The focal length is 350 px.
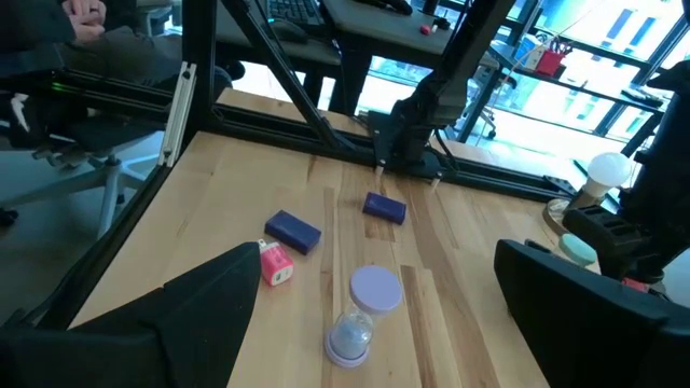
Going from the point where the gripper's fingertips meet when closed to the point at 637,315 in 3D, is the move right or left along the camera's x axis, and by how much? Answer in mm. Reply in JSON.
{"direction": "right", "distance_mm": 40}

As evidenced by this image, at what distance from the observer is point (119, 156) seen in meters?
1.335

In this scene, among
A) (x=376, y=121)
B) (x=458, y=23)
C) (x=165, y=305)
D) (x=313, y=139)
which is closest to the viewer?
(x=165, y=305)

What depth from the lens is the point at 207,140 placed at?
0.553 metres

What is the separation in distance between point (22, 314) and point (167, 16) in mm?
1704

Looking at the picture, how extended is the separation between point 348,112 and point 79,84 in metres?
0.593

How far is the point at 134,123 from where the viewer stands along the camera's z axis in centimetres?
111.0

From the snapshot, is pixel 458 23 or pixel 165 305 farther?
pixel 458 23

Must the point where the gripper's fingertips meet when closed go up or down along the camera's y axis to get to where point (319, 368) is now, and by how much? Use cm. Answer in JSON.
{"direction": "down", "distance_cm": 14.4}

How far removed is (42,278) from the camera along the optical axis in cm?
114.8

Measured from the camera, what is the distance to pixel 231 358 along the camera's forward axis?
3.39 inches

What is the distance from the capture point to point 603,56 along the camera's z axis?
334.9 centimetres

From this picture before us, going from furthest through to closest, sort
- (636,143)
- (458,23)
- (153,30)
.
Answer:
(636,143), (153,30), (458,23)

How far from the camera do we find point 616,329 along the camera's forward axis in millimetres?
65

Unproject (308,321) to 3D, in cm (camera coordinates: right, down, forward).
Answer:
(-4.5, 13.2, 35.6)

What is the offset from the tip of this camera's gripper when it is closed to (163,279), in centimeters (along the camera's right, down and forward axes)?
(-20.1, 6.9, 23.9)

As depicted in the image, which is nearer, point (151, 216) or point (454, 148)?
point (151, 216)

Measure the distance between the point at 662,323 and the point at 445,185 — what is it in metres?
0.596

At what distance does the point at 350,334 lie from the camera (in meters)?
0.314

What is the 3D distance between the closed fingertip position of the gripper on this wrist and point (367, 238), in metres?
0.371

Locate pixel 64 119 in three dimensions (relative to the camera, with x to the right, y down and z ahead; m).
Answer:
(-0.847, -0.217, 1.008)

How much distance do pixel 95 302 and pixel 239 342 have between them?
0.307m

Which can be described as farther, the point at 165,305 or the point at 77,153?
the point at 77,153

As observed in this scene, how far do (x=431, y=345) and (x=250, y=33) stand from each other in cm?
46.1

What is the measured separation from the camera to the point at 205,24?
1.533 feet

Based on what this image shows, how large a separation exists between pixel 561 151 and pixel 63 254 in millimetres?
3755

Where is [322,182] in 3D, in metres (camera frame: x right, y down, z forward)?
(-0.047, -0.016, 0.550)
